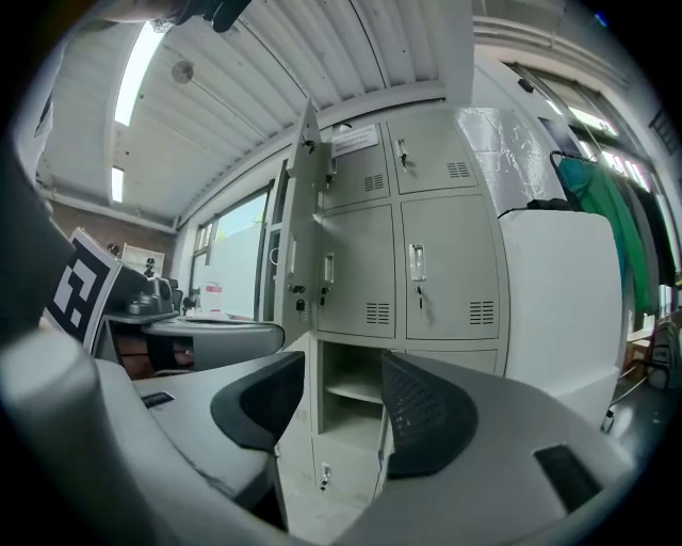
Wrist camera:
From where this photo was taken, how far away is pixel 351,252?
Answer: Approx. 52.5cm.
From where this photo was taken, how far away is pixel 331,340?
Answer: Approx. 51.1cm.
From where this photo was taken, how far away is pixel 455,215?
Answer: Approx. 40.0cm.
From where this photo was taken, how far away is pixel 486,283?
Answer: Approx. 34.4cm.
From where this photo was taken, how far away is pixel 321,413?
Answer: Approx. 49.8cm.
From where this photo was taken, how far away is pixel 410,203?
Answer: Approx. 46.2cm.
